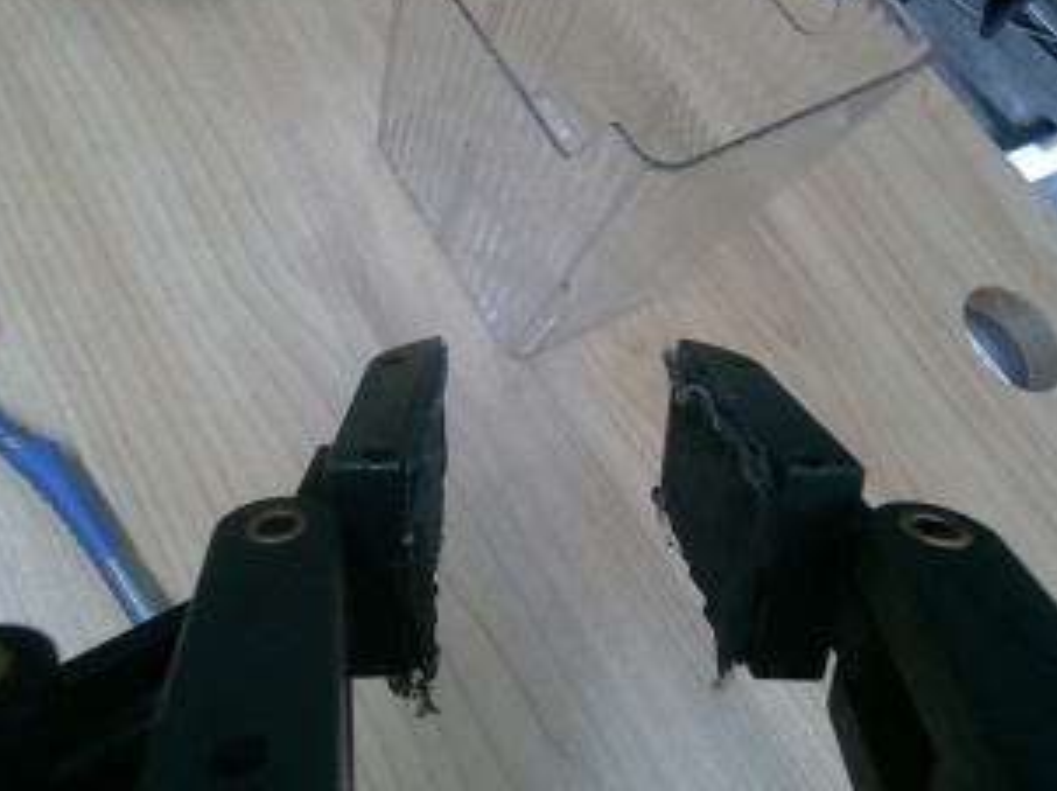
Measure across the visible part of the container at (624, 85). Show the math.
Actual size ≈ 13.8 cm
Edges: (386, 154), (820, 154)
Size in the image = 820 - 386 = 434 px
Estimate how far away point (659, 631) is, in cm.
22.5
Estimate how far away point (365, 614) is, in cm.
7.9
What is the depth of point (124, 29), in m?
0.27
